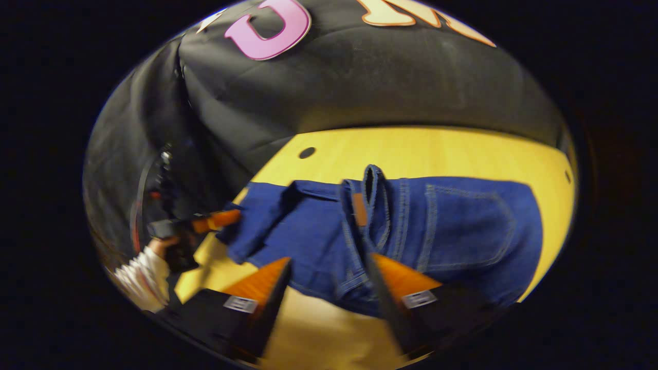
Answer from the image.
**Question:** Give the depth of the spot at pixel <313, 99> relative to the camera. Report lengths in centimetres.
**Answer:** 38.9 centimetres

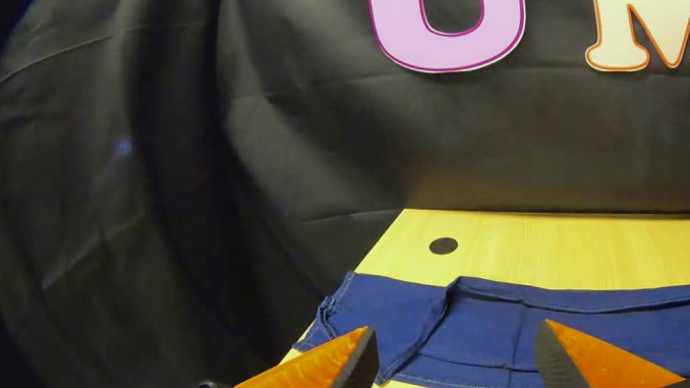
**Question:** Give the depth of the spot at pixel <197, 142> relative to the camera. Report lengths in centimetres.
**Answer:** 69.7 centimetres

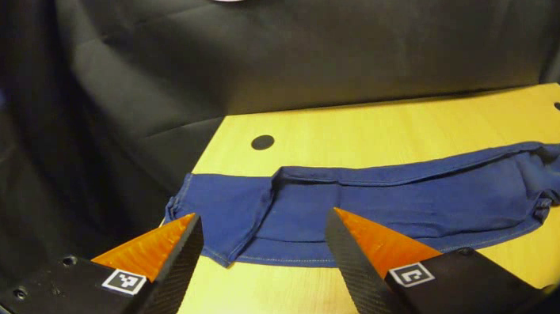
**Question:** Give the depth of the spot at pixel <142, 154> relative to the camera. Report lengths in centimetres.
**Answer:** 75.2 centimetres

